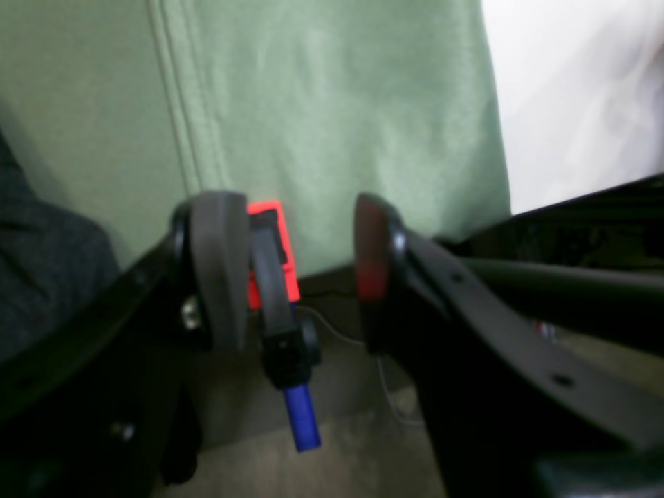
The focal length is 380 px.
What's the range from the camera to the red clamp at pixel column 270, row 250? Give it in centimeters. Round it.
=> 18 centimeters.
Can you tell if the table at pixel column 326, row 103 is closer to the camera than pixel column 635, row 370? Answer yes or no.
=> Yes.
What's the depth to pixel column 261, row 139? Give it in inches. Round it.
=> 8 inches.
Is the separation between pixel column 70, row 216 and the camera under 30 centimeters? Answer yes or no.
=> Yes.
